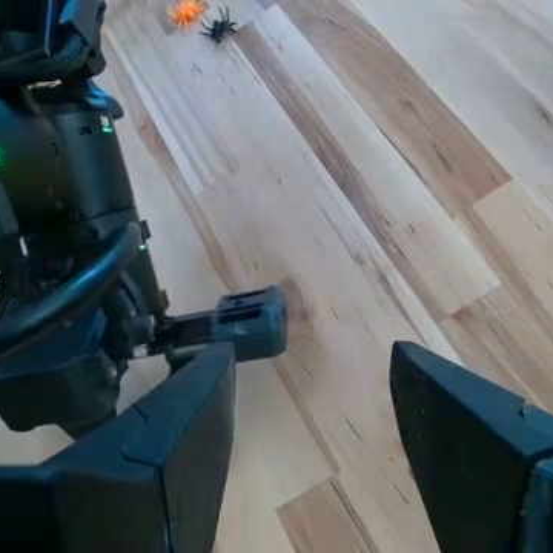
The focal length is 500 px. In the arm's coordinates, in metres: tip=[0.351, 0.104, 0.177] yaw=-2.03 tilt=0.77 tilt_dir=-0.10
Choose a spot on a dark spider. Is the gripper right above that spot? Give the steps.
Dark spider: at (221, 28)
Where the gripper would land: (402, 418)
Gap right in the image ~ -0.114 m
Gap up in the image ~ 0.306 m
Image right, in the arm's axes = (cos(yaw), sin(yaw)) = (cos(-2.03), sin(-2.03)) = (-0.443, -0.896)
Image up, in the arm's axes = (-sin(yaw), cos(yaw)) = (0.896, -0.443)
Move = gap right * image right + gap up * image up = -0.114 * (-0.443, -0.896) + 0.306 * (0.896, -0.443) = (0.325, -0.033) m
Goal = tip + move = (0.351, 0.104) + (0.325, -0.033) = (0.676, 0.071) m
Length of the move = sqrt(0.325**2 + (-0.033)**2) = 0.327 m
Lined up (within 0.02 m)? 0.327 >= 0.02, so no
